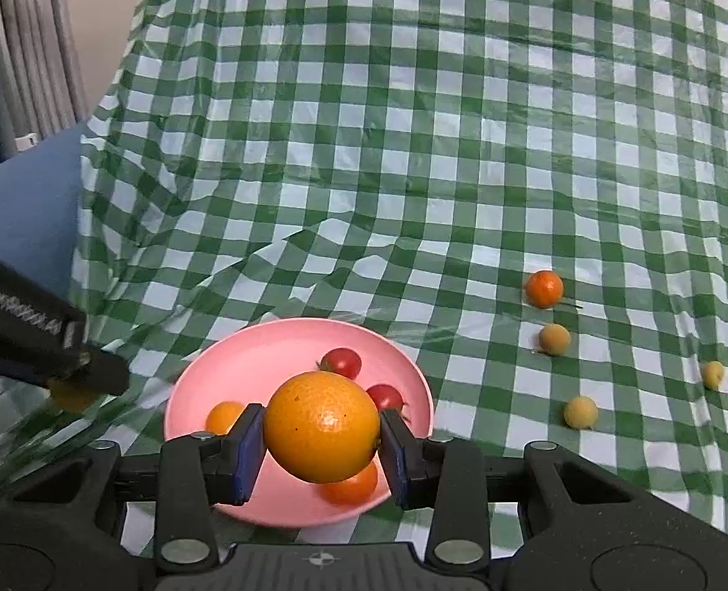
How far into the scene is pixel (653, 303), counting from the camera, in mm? 443 millimeters
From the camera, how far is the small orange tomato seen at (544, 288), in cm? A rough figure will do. 44 centimeters
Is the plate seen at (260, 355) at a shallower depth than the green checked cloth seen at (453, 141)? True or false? true
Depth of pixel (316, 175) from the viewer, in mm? 578 millimeters
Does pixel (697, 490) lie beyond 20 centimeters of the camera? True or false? true
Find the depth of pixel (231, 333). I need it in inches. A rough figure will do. 17 inches
